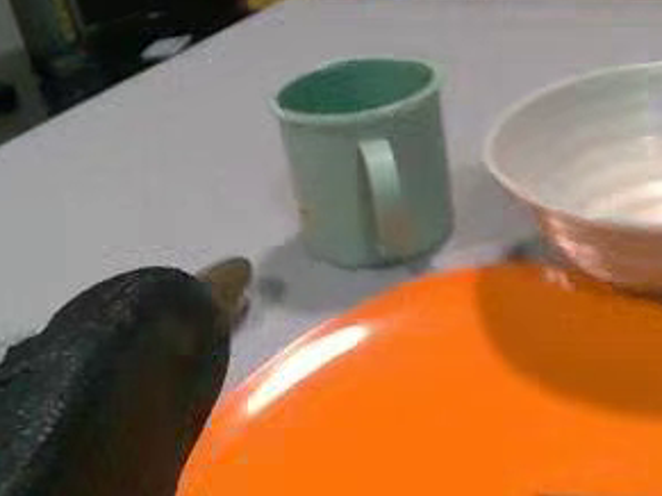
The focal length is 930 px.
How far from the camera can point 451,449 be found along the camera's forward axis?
324 mm

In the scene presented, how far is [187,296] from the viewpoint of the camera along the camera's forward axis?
93mm

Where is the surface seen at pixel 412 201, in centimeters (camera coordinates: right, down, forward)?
(3.8, -2.1, 41.7)

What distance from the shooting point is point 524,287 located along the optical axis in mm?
383

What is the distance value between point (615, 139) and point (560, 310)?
10.2 centimetres

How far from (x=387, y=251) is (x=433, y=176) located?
0.04 meters

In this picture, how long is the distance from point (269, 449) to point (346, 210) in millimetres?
126

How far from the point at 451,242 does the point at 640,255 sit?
0.13m

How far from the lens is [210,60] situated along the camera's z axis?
809mm

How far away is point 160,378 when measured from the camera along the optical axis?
0.270 ft

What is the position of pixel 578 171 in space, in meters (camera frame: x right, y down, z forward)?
(0.114, -0.035, 0.414)

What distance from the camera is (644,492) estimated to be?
11.29 inches

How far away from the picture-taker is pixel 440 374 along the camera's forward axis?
0.36 m

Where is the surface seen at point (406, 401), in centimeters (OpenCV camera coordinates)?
(2.9, 5.8, 34.9)

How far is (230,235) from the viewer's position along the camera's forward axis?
0.50 metres

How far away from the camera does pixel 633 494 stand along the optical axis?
287mm
